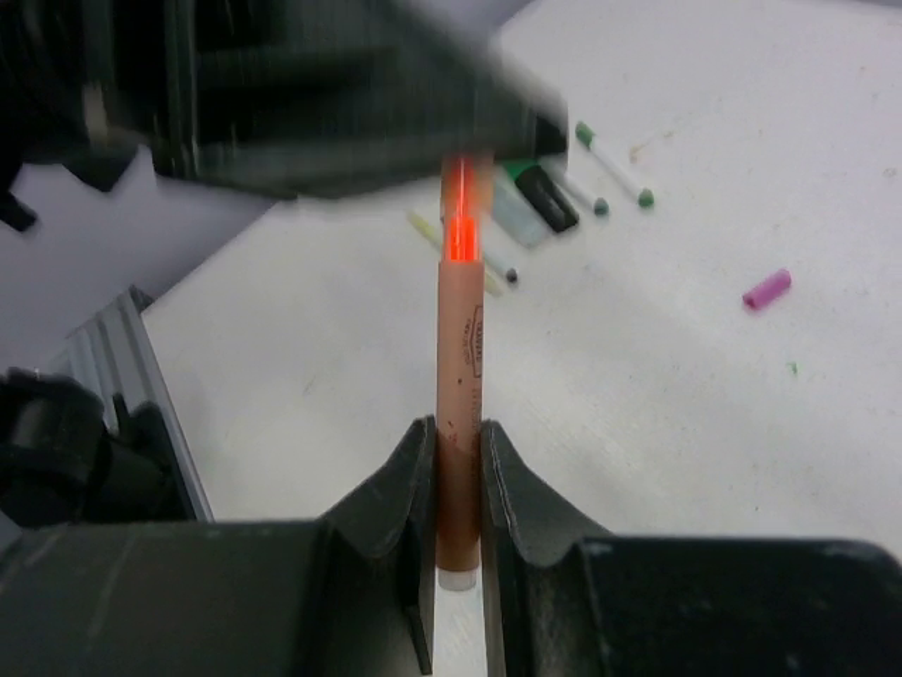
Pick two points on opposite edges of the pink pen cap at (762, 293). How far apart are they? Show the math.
Real size ≈ 3.4 cm
Endpoints: (747, 305), (789, 275)
Size in the image = √((789 − 747)² + (305 − 275)²) = 52 px
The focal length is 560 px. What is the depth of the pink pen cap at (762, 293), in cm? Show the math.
Distance from the camera = focal length × real size ÷ size in the image = 560 × 3.4 ÷ 52 = 36.6 cm
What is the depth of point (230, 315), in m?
0.561
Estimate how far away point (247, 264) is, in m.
0.597
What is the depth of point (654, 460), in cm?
33.7
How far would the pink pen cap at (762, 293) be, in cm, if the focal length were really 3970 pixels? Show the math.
Distance from the camera = focal length × real size ÷ size in the image = 3970 × 3.4 ÷ 52 = 259.6 cm
